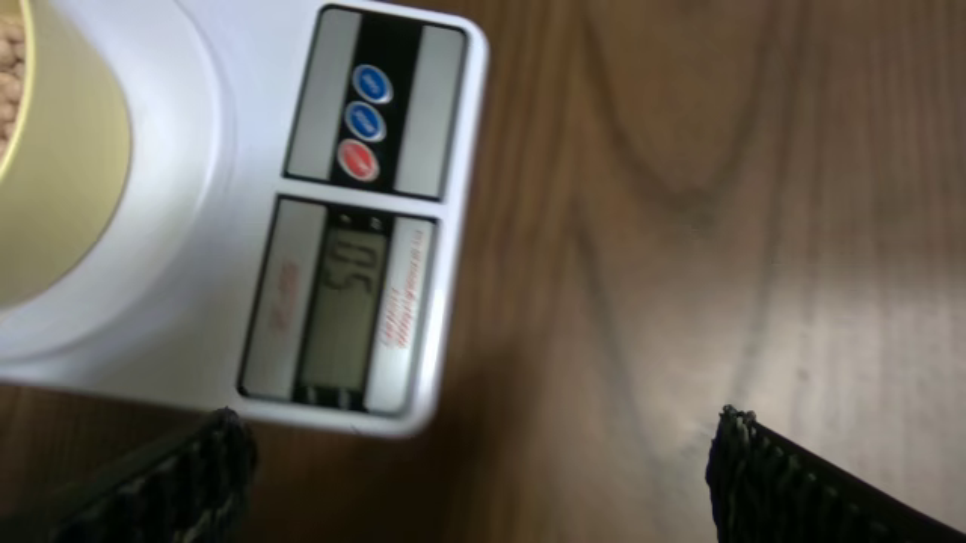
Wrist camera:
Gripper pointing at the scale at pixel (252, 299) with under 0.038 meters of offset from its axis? No
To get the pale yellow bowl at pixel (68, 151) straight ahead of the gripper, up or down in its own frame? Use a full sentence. To aim directly at the pale yellow bowl at pixel (68, 151), the end effector must shift, in its own frame, up.
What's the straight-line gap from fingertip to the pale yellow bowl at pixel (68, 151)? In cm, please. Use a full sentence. The straight-line distance between the gripper tips and the pale yellow bowl at pixel (68, 151) is 12.4 centimeters.
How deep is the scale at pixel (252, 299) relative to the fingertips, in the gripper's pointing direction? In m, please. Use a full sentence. The scale at pixel (252, 299) lies ahead of the gripper tips, along the gripper axis, by 0.069 meters.
